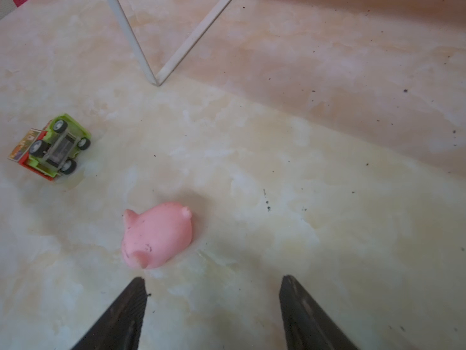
Check whether the pig @ (157,237) measures more than 2.4 inches from side to side. Write 1 for yes and 0 for no.
0
Which of these is closer to the viewer: the green truck @ (52,148) or the pig @ (157,237)?
the pig
